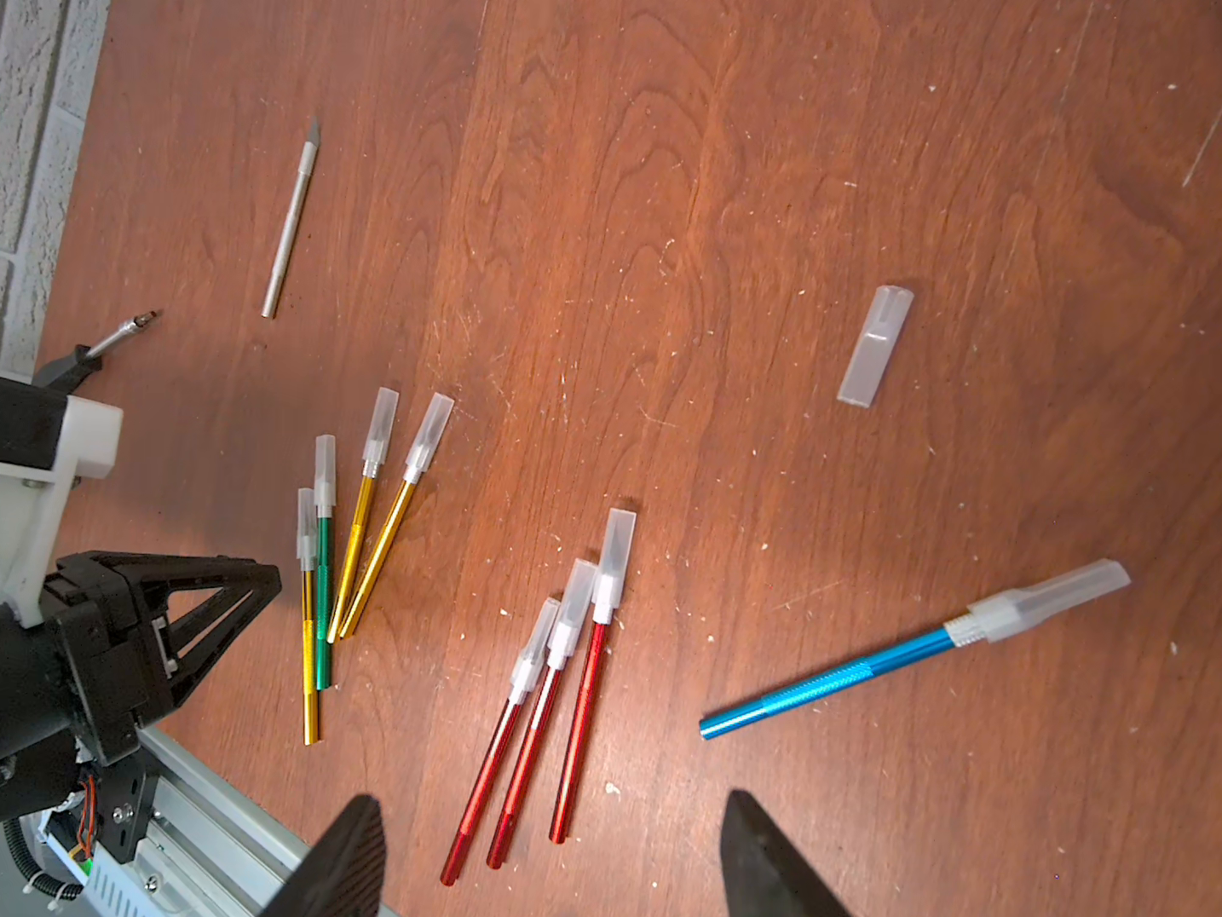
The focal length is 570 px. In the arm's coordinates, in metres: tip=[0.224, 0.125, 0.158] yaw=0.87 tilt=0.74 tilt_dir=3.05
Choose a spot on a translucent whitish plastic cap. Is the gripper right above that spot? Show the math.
Translucent whitish plastic cap: at (619, 530)
Going straight down, the gripper lands at: (734, 683)
Error right in the picture: about -0.047 m
Error up in the picture: about 0.059 m
Picture right, in the arm's axes = (cos(yaw), sin(yaw)) = (cos(0.87), sin(0.87)) = (0.645, 0.764)
Picture up, in the arm's axes = (-sin(yaw), cos(yaw)) = (-0.764, 0.645)
Move = error right * picture right + error up * picture up = -0.047 * (0.645, 0.764) + 0.059 * (-0.764, 0.645) = (-0.075, 0.002) m
Goal = tip + move = (0.224, 0.125) + (-0.075, 0.002) = (0.149, 0.127) m
Length of the move = sqrt((-0.075)^2 + 0.002^2) = 0.075 m
Lined up (within 0.02 m)? 0.075 >= 0.02, so no
